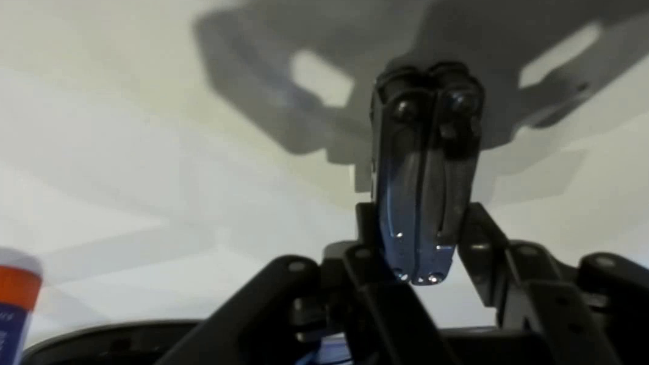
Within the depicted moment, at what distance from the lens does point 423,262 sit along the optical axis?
159 millimetres

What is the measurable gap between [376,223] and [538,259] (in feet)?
0.17

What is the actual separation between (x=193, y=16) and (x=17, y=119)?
0.07 metres

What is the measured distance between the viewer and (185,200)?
0.18m

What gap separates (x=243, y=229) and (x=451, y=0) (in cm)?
12.7

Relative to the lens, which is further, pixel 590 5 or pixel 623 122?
pixel 623 122

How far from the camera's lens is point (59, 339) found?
267mm

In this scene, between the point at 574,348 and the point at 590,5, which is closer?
the point at 574,348

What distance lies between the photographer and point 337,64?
0.13m

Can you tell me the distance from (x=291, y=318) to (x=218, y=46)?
0.248 feet

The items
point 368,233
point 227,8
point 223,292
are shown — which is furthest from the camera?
point 223,292

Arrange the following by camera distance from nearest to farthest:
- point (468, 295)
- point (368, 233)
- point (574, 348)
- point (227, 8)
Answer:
point (574, 348) < point (227, 8) < point (368, 233) < point (468, 295)

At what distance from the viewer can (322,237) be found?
21.3 cm

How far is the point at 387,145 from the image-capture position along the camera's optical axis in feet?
0.44

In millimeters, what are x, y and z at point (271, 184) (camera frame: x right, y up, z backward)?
(-21, -1, -176)

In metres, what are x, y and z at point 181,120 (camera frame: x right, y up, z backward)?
(-0.046, 0.020, -0.144)

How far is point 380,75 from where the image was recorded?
0.449ft

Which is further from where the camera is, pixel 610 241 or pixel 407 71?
pixel 610 241

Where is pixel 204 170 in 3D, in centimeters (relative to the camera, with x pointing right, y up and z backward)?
(-4.4, 0.4, -16.5)

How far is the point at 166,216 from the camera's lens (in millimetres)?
186

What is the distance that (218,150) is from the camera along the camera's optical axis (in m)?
0.16

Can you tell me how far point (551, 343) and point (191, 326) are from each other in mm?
233

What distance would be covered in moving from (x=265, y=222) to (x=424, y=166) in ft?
0.28
